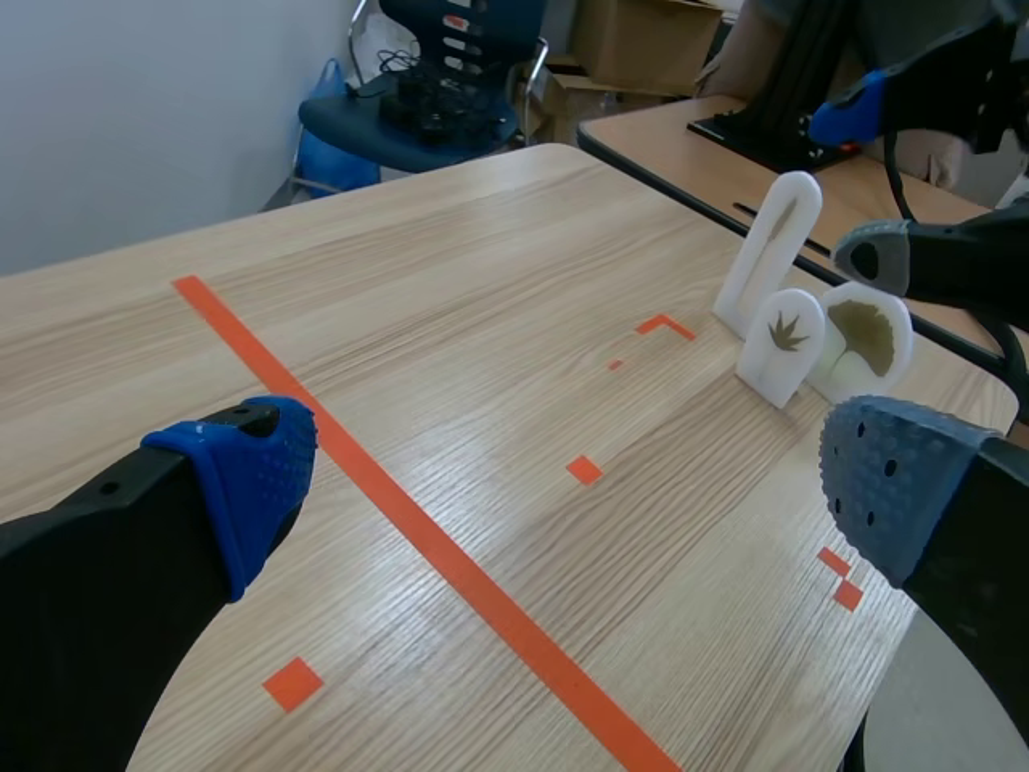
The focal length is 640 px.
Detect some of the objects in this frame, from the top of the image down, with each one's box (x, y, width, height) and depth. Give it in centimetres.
- dark blue chair: [299, 0, 248, 172], 146.9 cm
- cardboard box: [571, 0, 153, 95], 194.9 cm
- black monitor stand: [690, 0, 170, 174], 96.6 cm
- blue plastic bag: [297, 58, 84, 140], 162.7 cm
- white plastic bookmark: [714, 172, 108, 166], 51.2 cm
- white plastic bookmark: [809, 283, 104, 121], 49.0 cm
- white plastic bookmark: [736, 288, 90, 121], 49.0 cm

